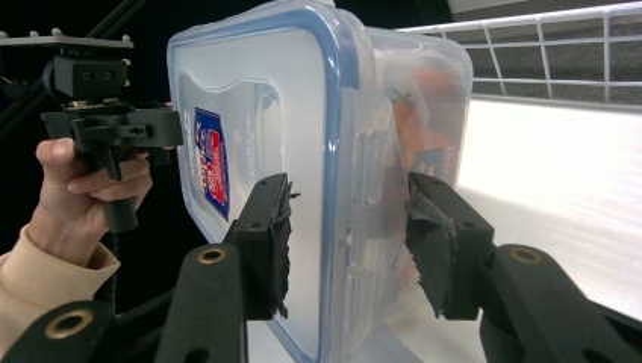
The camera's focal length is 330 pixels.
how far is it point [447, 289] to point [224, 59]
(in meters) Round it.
0.16 m.
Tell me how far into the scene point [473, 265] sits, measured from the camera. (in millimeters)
72 mm.
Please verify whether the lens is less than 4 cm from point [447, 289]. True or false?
False.
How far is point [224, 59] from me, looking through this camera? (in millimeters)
177 mm.
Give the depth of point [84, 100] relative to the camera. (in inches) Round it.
10 in.
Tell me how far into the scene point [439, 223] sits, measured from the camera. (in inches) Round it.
3 in.
